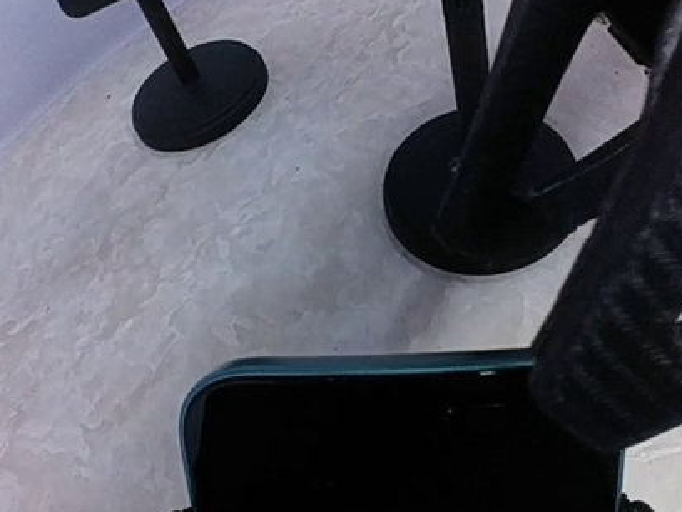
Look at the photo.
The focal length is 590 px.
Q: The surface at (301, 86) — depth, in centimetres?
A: 42.2 centimetres
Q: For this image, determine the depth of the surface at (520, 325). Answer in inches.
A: 11.0 inches
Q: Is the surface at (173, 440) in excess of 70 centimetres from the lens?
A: nope
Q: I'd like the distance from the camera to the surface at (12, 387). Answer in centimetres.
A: 34.0 centimetres
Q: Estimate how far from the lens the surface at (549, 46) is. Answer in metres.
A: 0.095 metres
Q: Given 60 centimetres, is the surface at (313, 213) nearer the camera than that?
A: yep
